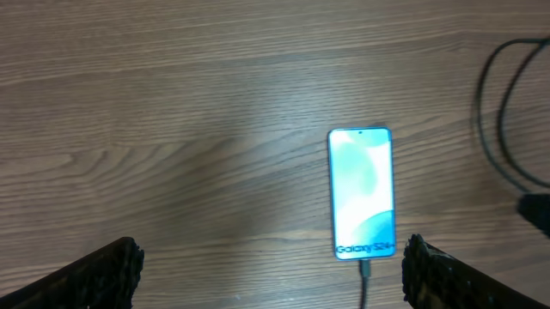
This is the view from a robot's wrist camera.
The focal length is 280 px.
Question: Depth of point (79,168) from the viewer in inches? Format: JSON
Answer: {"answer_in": 12.6}

Question: Please estimate how far point (79,168) lies from point (479,130). Measure in inches. Format: JSON
Answer: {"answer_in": 19.3}

Question: What distance is point (229,287) from the camera at in inches? Format: JSON
Answer: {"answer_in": 13.1}

Question: Find the distance between point (149,38) and the camera. Measure in inches. Format: JSON
Answer: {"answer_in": 12.7}

Question: how far between point (149,38) and point (19,45)
Measure in inches. Format: JSON
Answer: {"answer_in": 5.6}

Question: Point (19,45) is less than 6 inches from camera, true? Format: JSON
Answer: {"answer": false}

